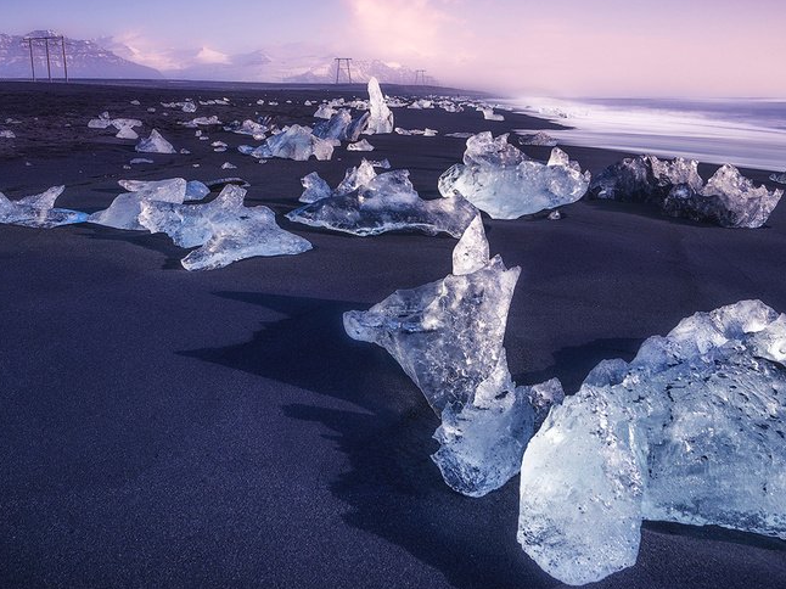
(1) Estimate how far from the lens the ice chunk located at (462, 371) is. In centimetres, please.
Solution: The estimated depth of the ice chunk located at (462, 371) from the camera is 158.2 cm.
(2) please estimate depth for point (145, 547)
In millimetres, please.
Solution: The z-distance from the camera to point (145, 547) is 1167 mm.
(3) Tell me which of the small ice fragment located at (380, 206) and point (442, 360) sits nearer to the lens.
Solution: Weighing the small ice fragment located at (380, 206) against point (442, 360) for camera distance, the nearer is point (442, 360).
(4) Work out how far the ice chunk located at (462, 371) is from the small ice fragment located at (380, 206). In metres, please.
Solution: Measured point to point, the ice chunk located at (462, 371) and the small ice fragment located at (380, 206) are 1.539 m apart.
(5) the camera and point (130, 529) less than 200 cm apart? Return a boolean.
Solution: true
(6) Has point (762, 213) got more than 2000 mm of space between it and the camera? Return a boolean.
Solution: true
